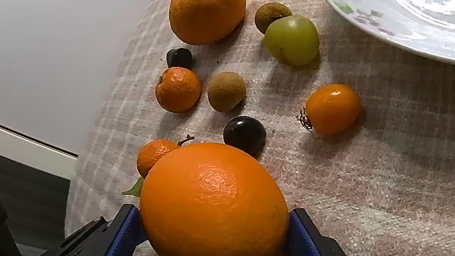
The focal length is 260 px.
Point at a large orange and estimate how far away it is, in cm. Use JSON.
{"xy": [212, 207], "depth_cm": 9.2}
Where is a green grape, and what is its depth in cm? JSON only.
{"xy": [290, 37], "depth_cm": 13.9}
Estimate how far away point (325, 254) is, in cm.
8.0
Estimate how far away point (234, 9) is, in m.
0.196
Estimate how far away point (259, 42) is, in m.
0.189
